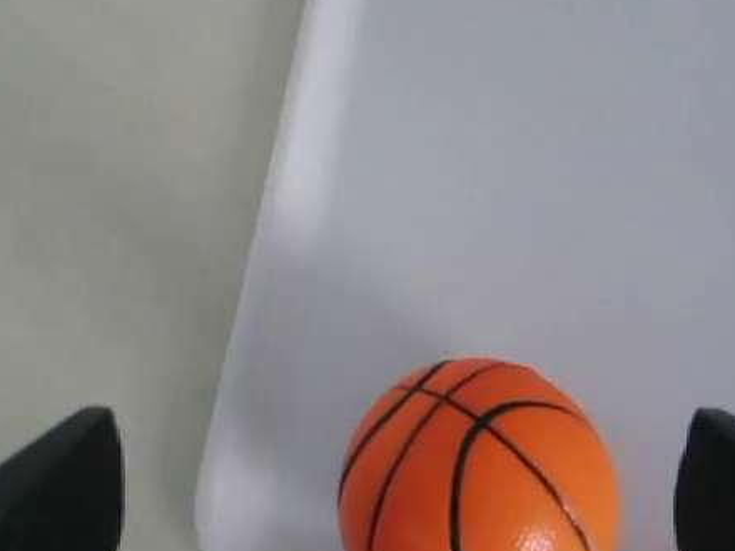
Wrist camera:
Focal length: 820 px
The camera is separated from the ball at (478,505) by 14.6cm.
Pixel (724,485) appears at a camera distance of 10.3cm.
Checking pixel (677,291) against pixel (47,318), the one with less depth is pixel (677,291).
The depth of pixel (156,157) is 29.6cm.
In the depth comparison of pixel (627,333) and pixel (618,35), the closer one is pixel (627,333).
